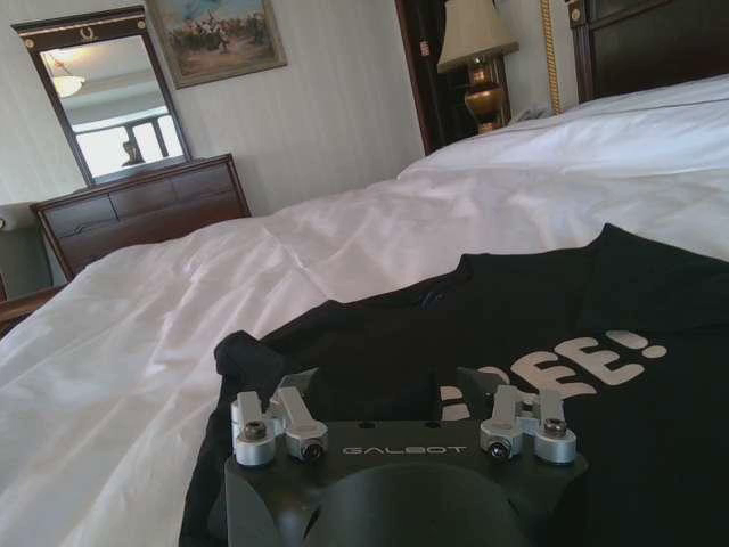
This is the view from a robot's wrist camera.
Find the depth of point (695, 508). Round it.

Approx. 19 centimetres.

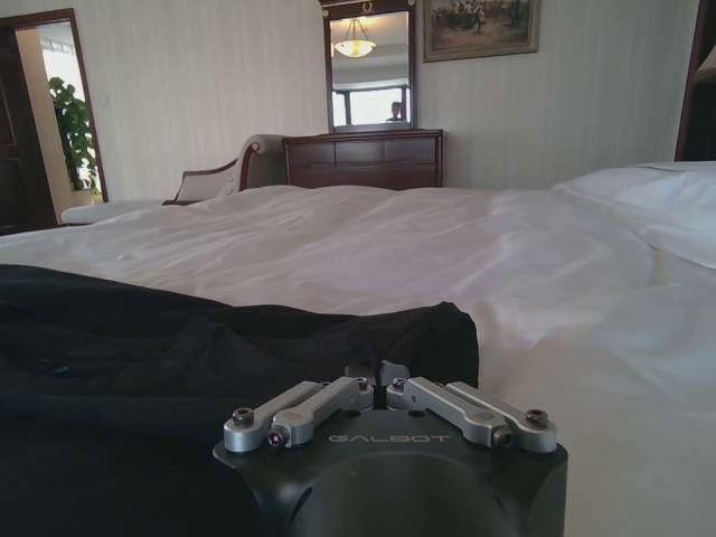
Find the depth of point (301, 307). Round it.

Approx. 44 centimetres.

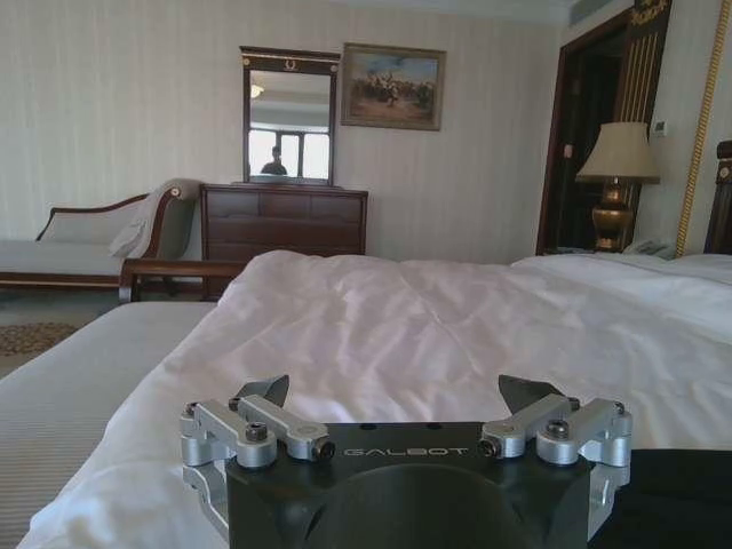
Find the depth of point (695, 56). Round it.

Approx. 233 centimetres.

